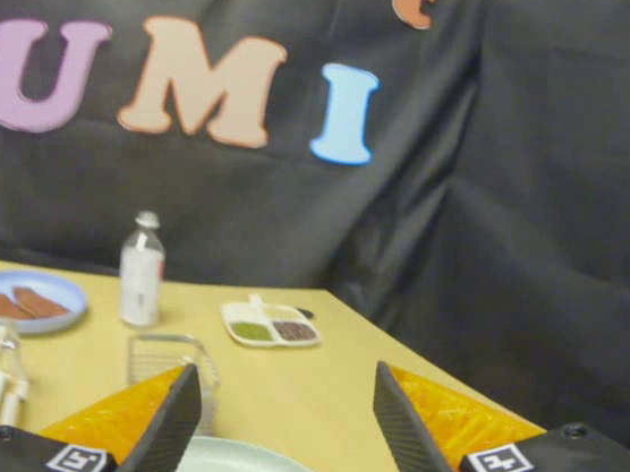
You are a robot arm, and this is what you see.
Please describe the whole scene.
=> A gripper with orange and black fingers is held over a yellow table set with dishes, a bottle and a wire rack. Behind the table hangs a dark cloth decorated with large colourful letters.
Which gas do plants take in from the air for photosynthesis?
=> Carbon dioxide
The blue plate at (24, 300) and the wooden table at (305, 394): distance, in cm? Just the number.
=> 46.3
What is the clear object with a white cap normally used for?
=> Holding liquid
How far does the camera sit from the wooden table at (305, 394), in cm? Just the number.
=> 45.7
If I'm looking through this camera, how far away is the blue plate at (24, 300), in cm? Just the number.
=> 44.6
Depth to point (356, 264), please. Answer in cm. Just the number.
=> 112.4
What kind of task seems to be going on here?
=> Preparing or serving food
